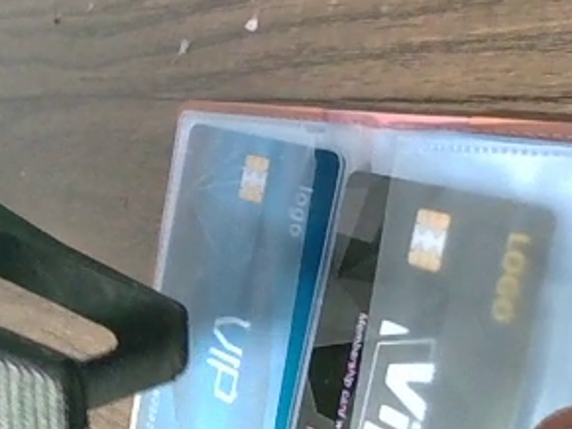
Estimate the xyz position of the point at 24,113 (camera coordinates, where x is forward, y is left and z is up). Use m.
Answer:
(0.321, 0.104, 0.040)

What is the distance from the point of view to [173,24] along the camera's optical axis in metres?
0.24

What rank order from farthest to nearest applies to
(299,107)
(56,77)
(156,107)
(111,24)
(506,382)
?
(56,77) > (111,24) > (156,107) > (299,107) > (506,382)

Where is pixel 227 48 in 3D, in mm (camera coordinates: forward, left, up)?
(222, 16, 47)

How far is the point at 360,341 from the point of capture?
155 millimetres

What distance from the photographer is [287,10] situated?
20.3cm

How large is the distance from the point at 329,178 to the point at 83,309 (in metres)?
0.06

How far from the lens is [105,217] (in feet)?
0.86

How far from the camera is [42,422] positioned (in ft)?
0.37

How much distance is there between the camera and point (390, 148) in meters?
0.16

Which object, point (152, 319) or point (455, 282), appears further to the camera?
point (152, 319)

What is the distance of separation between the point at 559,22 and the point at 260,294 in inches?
3.49

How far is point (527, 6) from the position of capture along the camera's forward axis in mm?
147

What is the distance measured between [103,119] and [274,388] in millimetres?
134

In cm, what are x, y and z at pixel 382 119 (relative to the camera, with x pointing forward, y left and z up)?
(16.9, -2.2, 2.1)

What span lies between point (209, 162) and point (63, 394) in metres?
0.09

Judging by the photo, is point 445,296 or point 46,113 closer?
point 445,296

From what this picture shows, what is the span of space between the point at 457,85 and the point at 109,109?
0.15 meters

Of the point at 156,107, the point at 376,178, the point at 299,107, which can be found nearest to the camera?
the point at 376,178

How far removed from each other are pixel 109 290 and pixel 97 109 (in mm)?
130

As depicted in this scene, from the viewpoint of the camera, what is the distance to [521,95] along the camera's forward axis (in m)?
0.15

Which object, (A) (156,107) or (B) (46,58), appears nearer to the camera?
(A) (156,107)

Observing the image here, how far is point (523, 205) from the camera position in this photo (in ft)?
0.43
